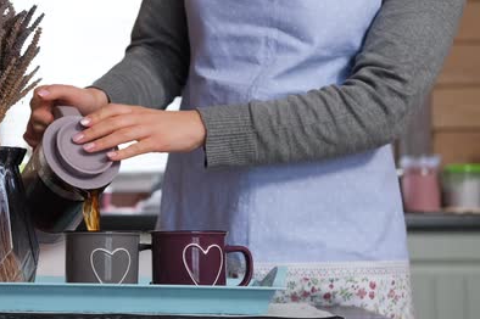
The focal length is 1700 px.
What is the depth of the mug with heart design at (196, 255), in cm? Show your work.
Edge pixels: (152, 257), (253, 258)
Real span: about 13.5 cm
Span in pixels = sqrt((253 - 152)^2 + (258 - 257)^2) = 101 px
Distance from the camera = focal length * real span / span in pixels = 1700 * 13.5 / 101 = 227.2 cm
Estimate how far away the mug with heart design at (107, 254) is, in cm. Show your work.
Edge pixels: (65, 257), (139, 257)
Real span: about 9.9 cm
Span in pixels = 139 - 65 = 74 px
Distance from the camera = focal length * real span / span in pixels = 1700 * 9.9 / 74 = 227.4 cm
